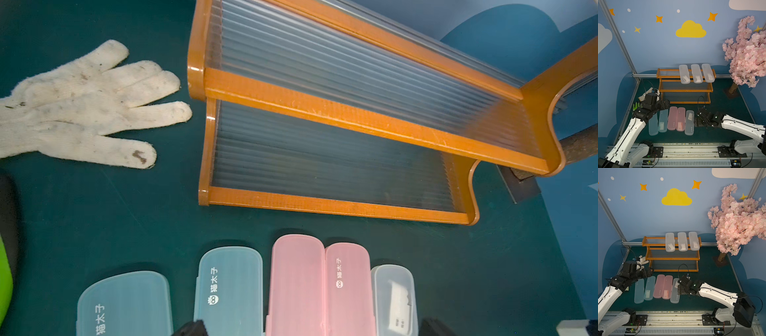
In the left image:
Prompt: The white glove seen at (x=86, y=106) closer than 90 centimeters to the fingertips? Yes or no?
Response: yes

